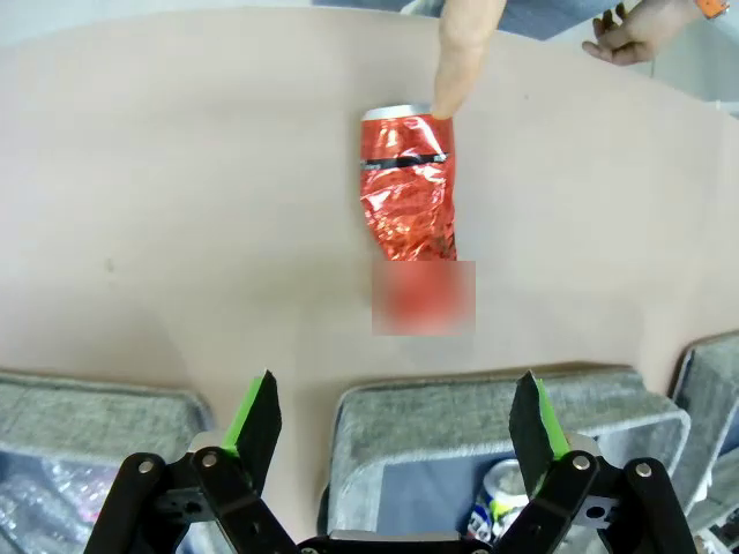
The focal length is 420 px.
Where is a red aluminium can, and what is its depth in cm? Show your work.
Position in the image: (407, 187)
Opposite edges: (405, 105), (409, 260)
Size in the image = sqrt((409 - 405)**2 + (260 - 105)**2) = 155 px
Actual size ~ 8.4 cm
Depth = focal length * actual size / size in the image = 420 * 8.4 / 155 = 22.8 cm
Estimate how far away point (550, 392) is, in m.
0.283
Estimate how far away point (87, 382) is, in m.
0.254
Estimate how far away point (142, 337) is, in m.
0.258
